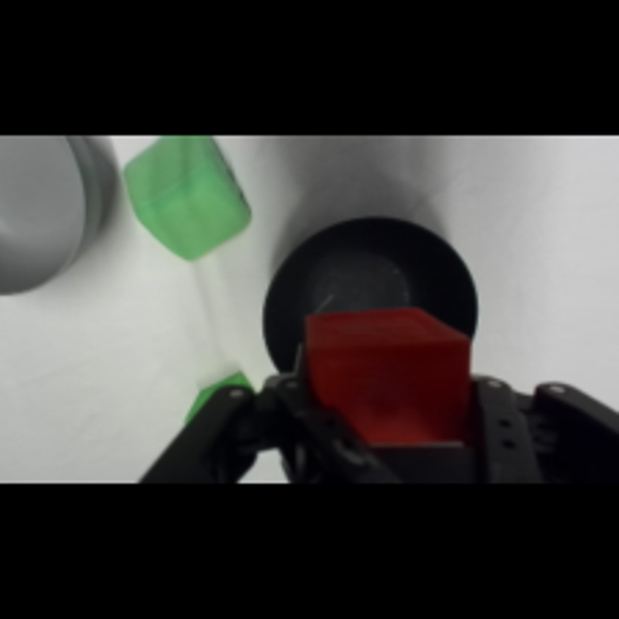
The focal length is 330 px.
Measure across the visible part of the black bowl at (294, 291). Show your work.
True span ≈ 16.3 cm
Edges: (263, 306), (464, 267)
Apparent span = √((464 − 263)² + (306 − 267)²) = 205 px
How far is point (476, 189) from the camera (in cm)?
29.2
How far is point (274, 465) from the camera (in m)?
0.406
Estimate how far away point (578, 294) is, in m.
0.321
